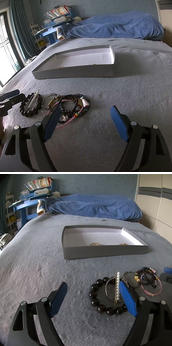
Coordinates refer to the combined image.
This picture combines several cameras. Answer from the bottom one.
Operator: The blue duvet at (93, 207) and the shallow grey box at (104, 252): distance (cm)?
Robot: 87.8
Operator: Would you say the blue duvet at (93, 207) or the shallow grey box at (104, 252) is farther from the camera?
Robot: blue duvet
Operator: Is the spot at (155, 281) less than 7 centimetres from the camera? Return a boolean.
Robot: false
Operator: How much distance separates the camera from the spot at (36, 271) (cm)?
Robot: 16.6
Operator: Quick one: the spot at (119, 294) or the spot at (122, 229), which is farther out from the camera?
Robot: spot at (122, 229)
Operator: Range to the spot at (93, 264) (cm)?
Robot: 19.6
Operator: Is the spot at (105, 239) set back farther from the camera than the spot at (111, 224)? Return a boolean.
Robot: false
